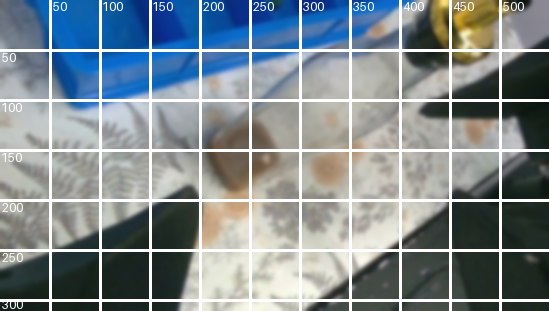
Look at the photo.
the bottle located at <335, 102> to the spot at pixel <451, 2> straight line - 8.5cm.
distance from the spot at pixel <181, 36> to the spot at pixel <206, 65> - 4.4cm.
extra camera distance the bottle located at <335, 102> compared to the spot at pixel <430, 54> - 5.5cm.
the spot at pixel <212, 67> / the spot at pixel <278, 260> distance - 18.5cm.
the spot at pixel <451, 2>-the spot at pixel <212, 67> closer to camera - The spot at pixel <451, 2>.
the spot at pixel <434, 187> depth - 50.1cm.
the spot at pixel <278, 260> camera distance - 39.1cm.
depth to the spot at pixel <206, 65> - 38.0cm.
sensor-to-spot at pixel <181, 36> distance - 34.1cm.
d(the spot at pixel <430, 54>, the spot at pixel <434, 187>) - 35.7cm.
